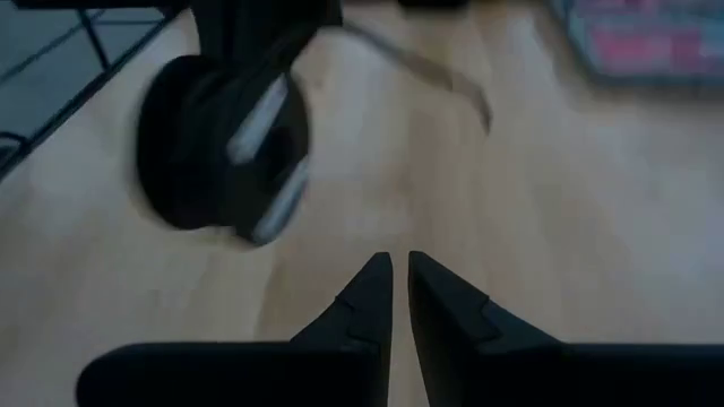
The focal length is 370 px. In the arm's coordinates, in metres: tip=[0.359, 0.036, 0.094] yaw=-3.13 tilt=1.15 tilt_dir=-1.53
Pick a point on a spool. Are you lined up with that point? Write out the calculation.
Spool: pixel (221, 158)
Spot straight below the gripper: (400, 387)
Error right in the image ≈ -0.055 m
Error up in the image ≈ 0.028 m
Image right, in the arm's axes = (cos(yaw), sin(yaw)) = (cos(-3.13), sin(-3.13)) = (-1.000, -0.012)
Image up, in the arm's axes = (-sin(yaw), cos(yaw)) = (0.012, -1.000)
Move = error right · image right + error up · image up = -0.055 · (-1.000, -0.012) + 0.028 · (0.012, -1.000) = (0.055, -0.027) m
Target = tip + move = (0.359, 0.036) + (0.055, -0.027) = (0.414, 0.009) m
Distance to move = √(0.055² + (-0.027)²) = 0.061 m
Lined up (within 0.02 m)? 0.061 ≥ 0.02, so no
